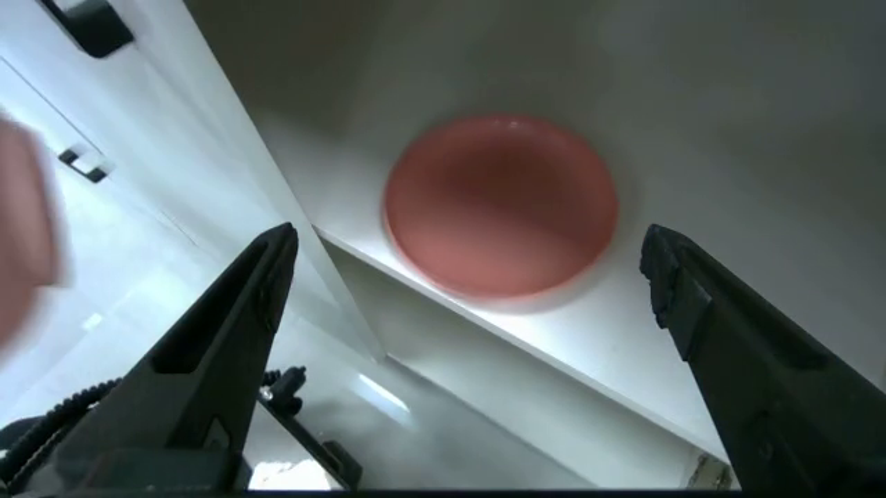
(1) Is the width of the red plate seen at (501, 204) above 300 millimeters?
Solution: No.
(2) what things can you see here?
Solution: there's a reddish-pink plate on a white shelf, white cabinet fronts with dark handles, black gripper fingers and a blurry pinkish shape at the left edge.
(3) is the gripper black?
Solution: yes, its fingers are black.
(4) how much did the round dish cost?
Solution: i can't tell its price from a photo.
